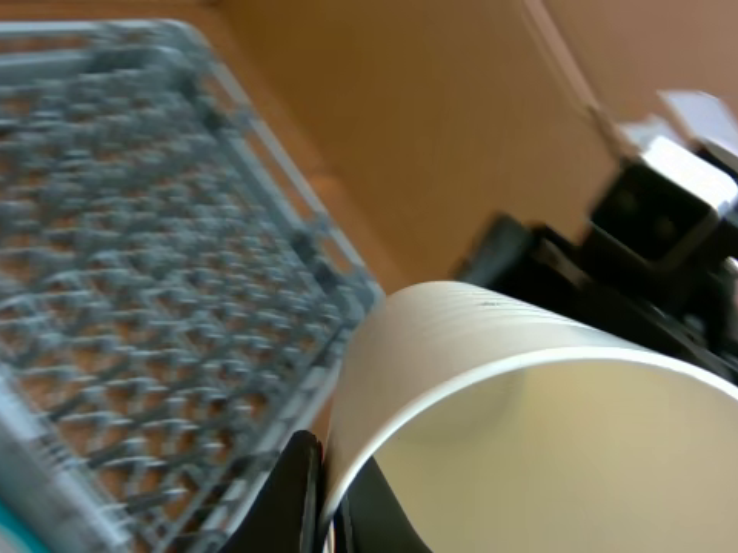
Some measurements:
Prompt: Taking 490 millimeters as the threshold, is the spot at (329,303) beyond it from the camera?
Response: Yes

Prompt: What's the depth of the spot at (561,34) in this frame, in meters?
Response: Roughly 0.798 meters.

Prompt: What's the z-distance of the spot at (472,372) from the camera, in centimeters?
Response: 7.0 centimeters from the camera.

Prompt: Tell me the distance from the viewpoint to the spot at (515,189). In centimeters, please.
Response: Roughly 91.8 centimeters.

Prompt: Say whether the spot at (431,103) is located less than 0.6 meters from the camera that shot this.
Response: No

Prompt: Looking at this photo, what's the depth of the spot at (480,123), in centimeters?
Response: Estimated at 89.0 centimeters.

